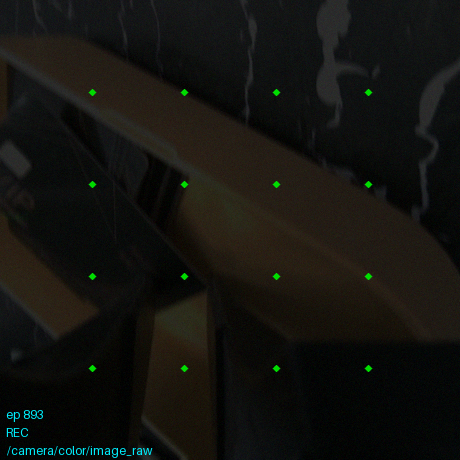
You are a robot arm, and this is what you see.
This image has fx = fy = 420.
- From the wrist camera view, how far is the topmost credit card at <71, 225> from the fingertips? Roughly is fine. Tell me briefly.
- approx 2 inches
